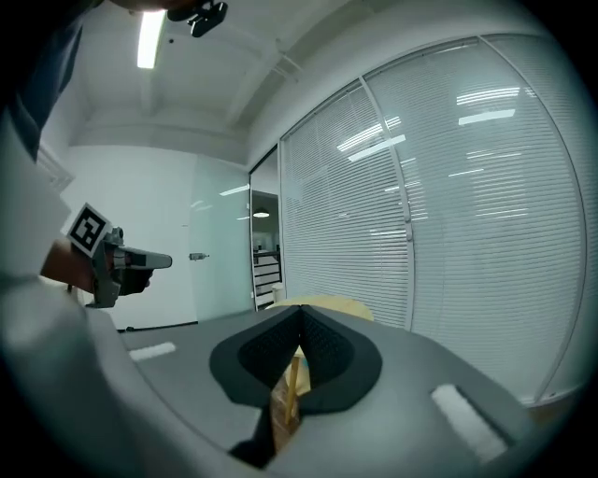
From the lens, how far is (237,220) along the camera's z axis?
2.001 metres

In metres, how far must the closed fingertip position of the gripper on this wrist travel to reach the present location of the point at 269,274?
2.591

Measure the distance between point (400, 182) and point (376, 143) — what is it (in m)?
0.313

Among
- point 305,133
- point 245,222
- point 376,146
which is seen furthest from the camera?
point 245,222

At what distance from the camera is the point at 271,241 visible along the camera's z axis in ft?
9.092

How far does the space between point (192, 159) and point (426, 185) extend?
7.949 ft

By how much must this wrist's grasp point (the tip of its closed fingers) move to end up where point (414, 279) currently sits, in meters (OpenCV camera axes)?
(0.610, 0.172, 0.501)

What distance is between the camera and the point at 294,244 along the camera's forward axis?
132.1 cm

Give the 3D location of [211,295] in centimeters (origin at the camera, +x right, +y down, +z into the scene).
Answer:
(-119.0, 79.1, 164.6)

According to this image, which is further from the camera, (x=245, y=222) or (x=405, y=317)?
(x=245, y=222)

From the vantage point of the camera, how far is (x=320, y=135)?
1064mm

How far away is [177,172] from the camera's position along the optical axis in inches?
53.68

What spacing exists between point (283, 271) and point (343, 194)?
955mm

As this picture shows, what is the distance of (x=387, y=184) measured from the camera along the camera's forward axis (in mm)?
714

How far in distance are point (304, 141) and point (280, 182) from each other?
48.7 cm

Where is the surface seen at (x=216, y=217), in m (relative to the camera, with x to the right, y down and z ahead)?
(-1.142, -0.261, 1.759)

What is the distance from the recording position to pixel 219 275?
1752mm

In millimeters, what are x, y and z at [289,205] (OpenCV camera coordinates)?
(-106, -310, 1380)

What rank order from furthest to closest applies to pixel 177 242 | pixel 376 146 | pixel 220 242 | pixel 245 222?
pixel 245 222, pixel 220 242, pixel 177 242, pixel 376 146

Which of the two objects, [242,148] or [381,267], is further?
[242,148]

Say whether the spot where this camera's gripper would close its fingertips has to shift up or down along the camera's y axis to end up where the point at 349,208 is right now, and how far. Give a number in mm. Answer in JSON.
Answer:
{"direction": "up", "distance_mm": 244}

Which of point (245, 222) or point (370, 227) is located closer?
point (370, 227)

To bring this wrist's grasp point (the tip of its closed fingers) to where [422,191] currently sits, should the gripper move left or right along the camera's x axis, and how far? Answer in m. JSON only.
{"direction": "right", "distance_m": 0.636}

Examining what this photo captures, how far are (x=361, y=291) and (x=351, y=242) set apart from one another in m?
0.332

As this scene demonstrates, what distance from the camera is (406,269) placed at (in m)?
0.644

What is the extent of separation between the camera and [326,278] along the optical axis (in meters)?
1.055

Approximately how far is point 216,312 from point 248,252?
0.991 metres
